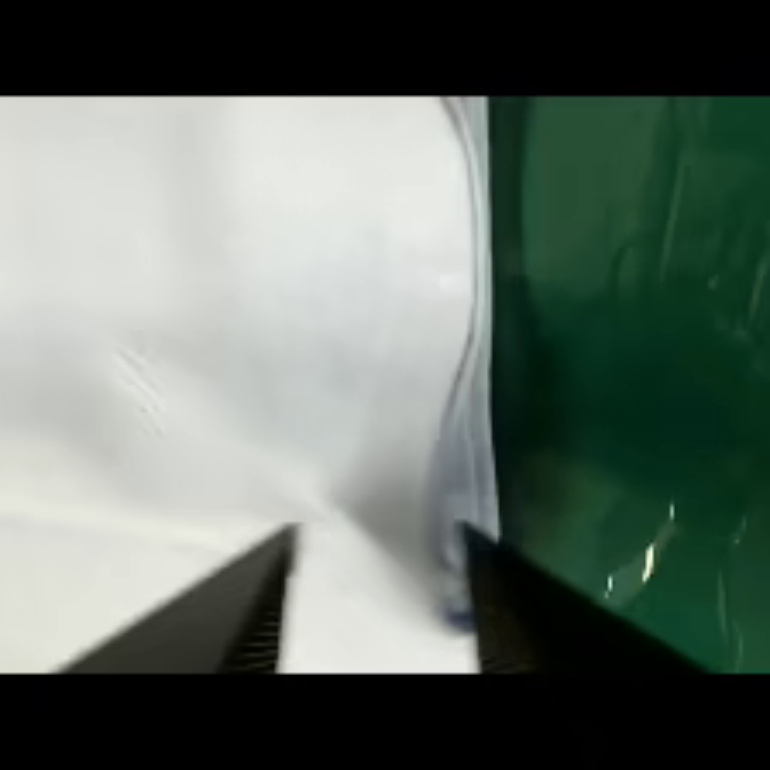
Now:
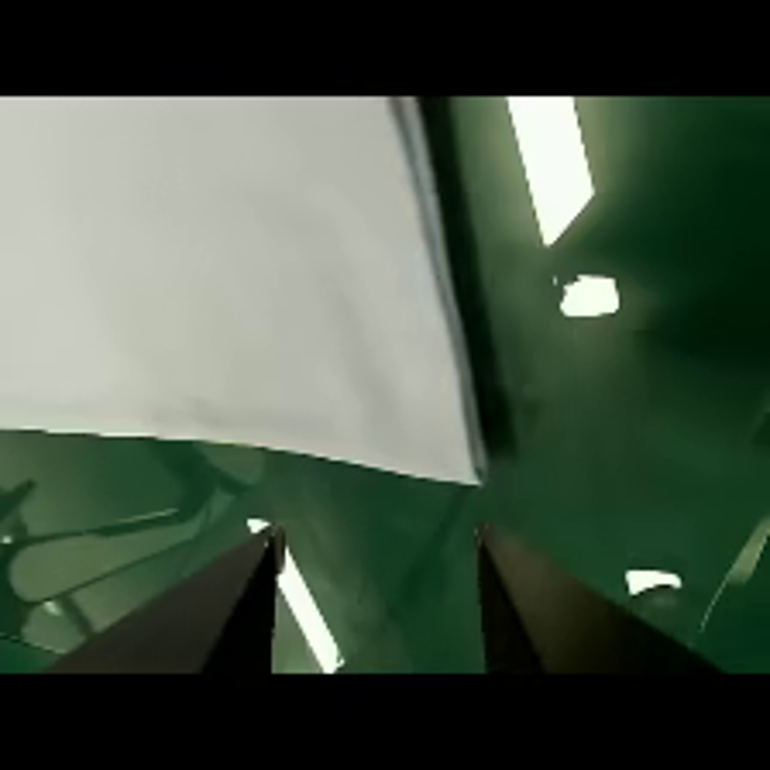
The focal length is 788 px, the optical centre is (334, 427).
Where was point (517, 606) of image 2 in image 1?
on the gripper
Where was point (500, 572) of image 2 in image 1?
on the gripper
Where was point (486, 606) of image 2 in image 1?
on the gripper
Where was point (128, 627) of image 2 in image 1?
on the gripper
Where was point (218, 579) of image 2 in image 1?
on the gripper
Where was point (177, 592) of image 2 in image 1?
on the gripper
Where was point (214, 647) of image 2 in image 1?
on the gripper
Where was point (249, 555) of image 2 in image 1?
on the gripper
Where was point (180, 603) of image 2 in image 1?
on the gripper
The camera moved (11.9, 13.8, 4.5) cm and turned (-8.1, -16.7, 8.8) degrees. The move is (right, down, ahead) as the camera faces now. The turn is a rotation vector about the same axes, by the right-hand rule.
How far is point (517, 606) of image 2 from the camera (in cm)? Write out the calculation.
Same point in image 1: it moves with the camera, so can't triangulate
Depth ≈ 13.0 cm
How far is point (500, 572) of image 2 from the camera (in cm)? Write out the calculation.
Same point in image 1: it moves with the camera, so can't triangulate
Depth ≈ 13.9 cm
